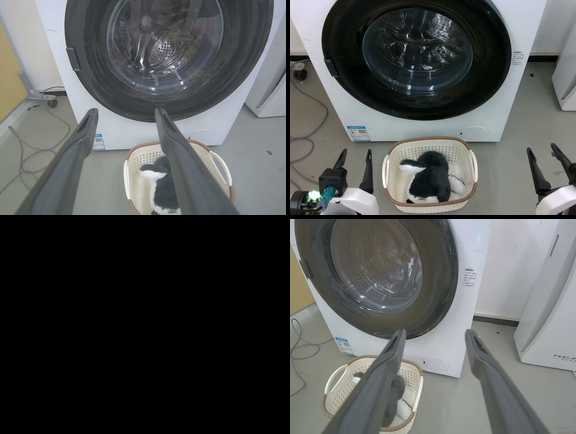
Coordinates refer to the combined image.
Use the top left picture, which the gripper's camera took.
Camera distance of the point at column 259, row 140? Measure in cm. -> About 74.3cm.
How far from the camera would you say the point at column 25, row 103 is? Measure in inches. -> Roughly 38.1in from the viewpoint.
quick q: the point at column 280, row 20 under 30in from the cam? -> yes
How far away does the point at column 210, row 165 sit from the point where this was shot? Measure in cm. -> 50.5cm, roughly.
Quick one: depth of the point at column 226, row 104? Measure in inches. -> About 21.0in.
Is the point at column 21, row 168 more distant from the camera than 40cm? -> yes
